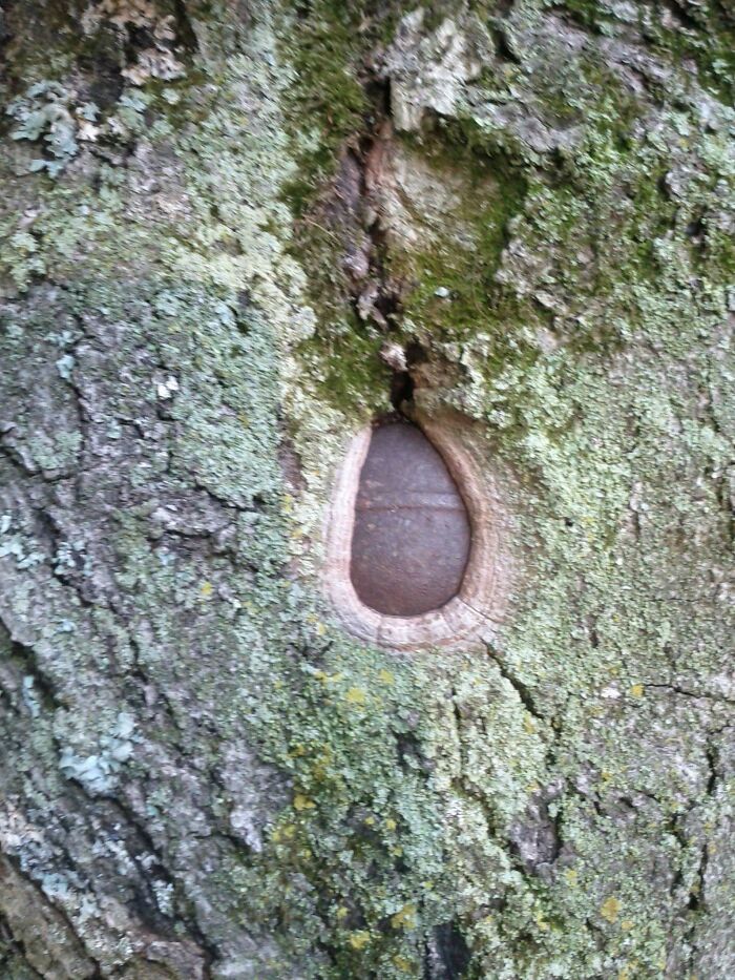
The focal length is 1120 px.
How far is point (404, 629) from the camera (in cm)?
36.8
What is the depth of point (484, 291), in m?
0.363
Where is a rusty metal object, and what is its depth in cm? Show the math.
Pixel: (406, 526)
Opposite edges: (402, 421), (411, 614)
Span in pixels = sqrt((411 - 402)^2 + (614 - 421)^2) = 193 px
Real span ≈ 6.5 cm
Depth = focal length * real span / span in pixels = 1120 * 6.5 / 193 = 37.7 cm
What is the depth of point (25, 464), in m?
0.344
